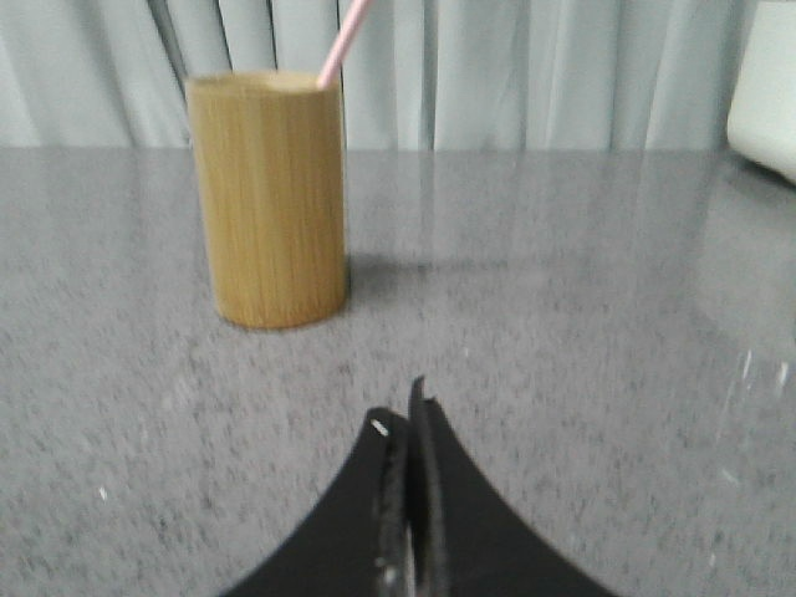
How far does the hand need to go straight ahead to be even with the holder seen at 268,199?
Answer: 21.5 cm.
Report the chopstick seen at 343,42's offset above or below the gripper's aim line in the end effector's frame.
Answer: You'd move 7.6 cm up.
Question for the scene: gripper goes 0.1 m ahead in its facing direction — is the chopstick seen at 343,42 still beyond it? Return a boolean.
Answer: true
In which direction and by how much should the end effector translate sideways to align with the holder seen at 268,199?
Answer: About 7.0 cm left, I think.
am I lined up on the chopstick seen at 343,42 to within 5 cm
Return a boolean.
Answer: false
